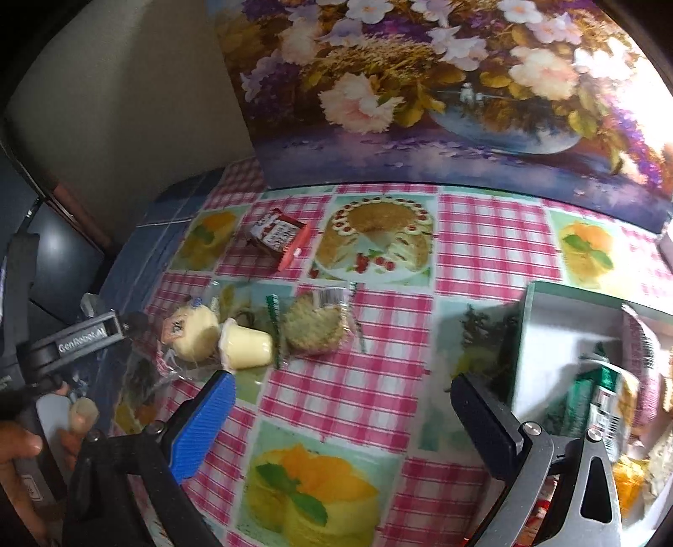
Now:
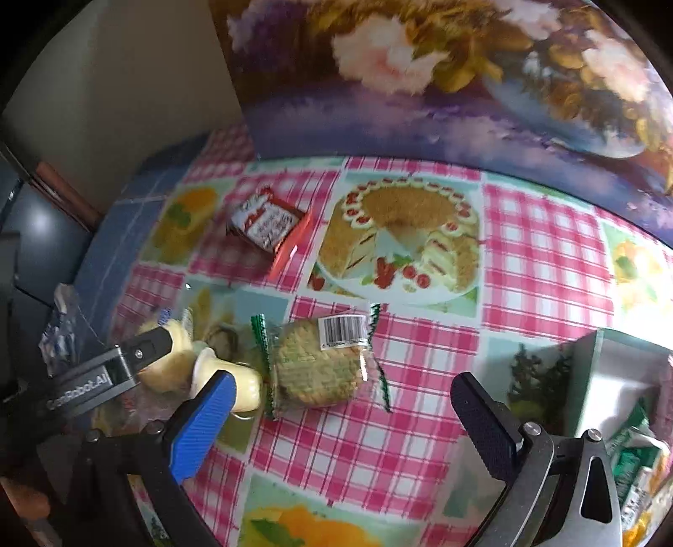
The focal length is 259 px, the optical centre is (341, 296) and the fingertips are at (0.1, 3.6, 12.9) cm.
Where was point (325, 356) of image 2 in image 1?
[317, 315]
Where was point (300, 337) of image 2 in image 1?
[301, 304]
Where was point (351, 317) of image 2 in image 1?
[335, 289]
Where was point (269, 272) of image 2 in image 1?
[278, 268]
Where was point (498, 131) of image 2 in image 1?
[447, 151]
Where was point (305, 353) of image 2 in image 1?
[304, 314]
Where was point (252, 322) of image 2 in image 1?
[267, 301]
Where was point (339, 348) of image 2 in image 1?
[327, 308]
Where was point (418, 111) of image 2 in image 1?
[385, 145]
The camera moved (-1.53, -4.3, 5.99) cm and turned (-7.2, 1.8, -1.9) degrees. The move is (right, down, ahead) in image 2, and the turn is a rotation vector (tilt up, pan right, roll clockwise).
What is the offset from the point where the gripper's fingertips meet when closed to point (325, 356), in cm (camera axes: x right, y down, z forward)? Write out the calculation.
In image 1: (317, 315)
Lens distortion: small
Corrected for the turn = (317, 315) rotated by (7.2, -1.8, 1.9) degrees = (309, 281)
Parallax in y = 281 − 356 = -75 px
Pixels from centre = 281 − 296 = -15 px
Depth = (focal length × move down − pixels from centre × move ahead) ÷ parallax = (259 × (-4.3) − (-15) × 5.99) ÷ (-75) = (-1113.7 − (-89.85)) ÷ (-75) = -1023.85 ÷ (-75) = 13.7 cm
Right of the camera = (x − centre x) × depth ÷ focal length = (325 − 341) × 13.7 ÷ 259 = -0.8 cm
Down from the camera = (y − centre y) × depth ÷ focal length = (356 − 296) × 13.7 ÷ 259 = 3.2 cm
Offset = (right, down, depth) − fingertips = (-0.8, 3.2, 13.7) − (0.1, 3.6, 12.9) = (-0.9, -0.4, 0.8) cm
If I closed now, would that point be between the fingertips? maybe
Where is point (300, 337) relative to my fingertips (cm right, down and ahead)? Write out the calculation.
In image 1: (301, 304)
Lens distortion: small
Corrected for the turn = (301, 304) rotated by (7.2, -1.8, 1.9) degrees = (293, 270)
Parallax in y = 270 − 337 = -67 px
Pixels from centre = 270 − 296 = -26 px
Depth = (focal length × move down − pixels from centre × move ahead) ÷ parallax = (259 × (-4.3) − (-26) × 5.99) ÷ (-67) = (-1113.7 − (-155.74)) ÷ (-67) = -957.96 ÷ (-67) = 14.3 cm
Right of the camera = (x − centre x) × depth ÷ focal length = (300 − 341) × 14.3 ÷ 259 = -2.3 cm
Down from the camera = (y − centre y) × depth ÷ focal length = (337 − 296) × 14.3 ÷ 259 = 2.3 cm
Offset = (right, down, depth) − fingertips = (-2.3, 2.3, 14.3) − (0.1, 3.6, 12.9) = (-2.4, -1.3, 1.4) cm
If I closed now, would that point be between the fingertips? no
